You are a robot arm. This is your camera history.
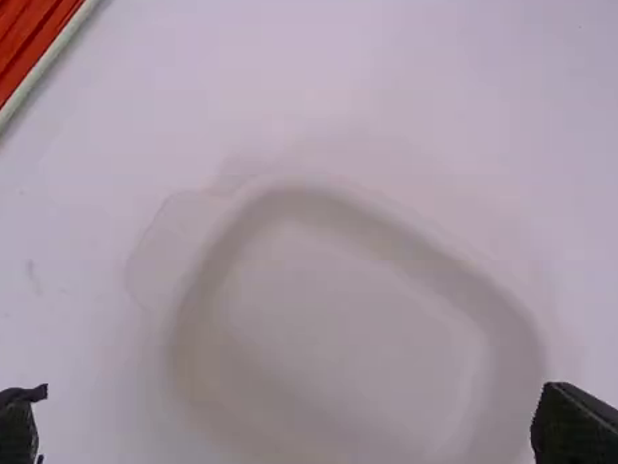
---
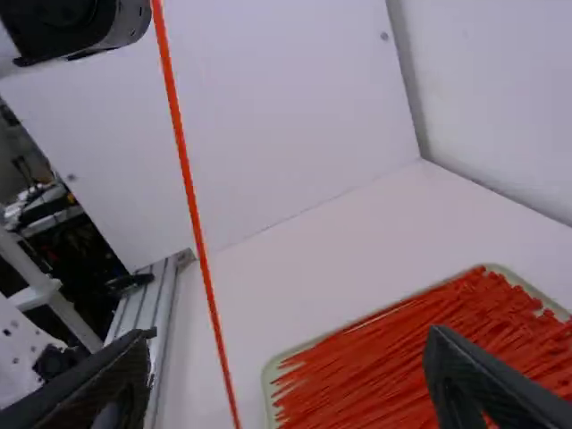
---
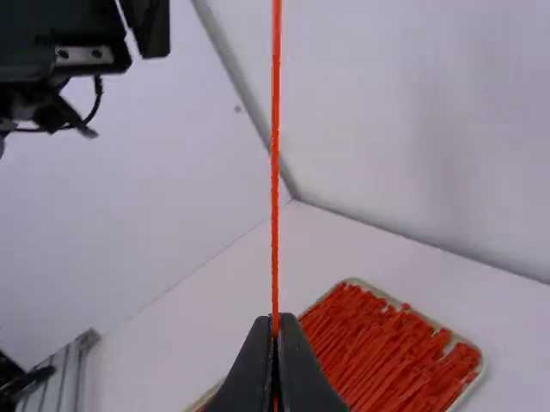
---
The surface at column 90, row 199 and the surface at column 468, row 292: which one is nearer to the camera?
The surface at column 468, row 292 is in front.
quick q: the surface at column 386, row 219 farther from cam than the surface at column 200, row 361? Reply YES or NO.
YES.
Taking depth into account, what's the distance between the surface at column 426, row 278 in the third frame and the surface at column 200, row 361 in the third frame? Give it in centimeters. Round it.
Roughly 41 cm.
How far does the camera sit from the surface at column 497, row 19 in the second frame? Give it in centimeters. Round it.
52 cm or so.
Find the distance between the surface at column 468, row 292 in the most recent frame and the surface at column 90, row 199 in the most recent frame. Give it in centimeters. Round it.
Close to 76 cm.
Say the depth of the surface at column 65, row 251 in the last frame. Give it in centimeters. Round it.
75 cm, roughly.
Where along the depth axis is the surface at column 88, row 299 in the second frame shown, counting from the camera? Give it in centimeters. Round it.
Roughly 180 cm.
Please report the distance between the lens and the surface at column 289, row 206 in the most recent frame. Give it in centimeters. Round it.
About 99 cm.
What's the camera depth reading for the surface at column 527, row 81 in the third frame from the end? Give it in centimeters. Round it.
35 cm from the camera.
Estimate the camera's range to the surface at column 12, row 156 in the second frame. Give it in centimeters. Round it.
I'd say 164 cm.
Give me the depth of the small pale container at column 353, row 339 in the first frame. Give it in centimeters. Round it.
I'd estimate 29 cm.
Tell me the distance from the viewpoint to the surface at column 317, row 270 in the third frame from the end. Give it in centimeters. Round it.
29 cm.
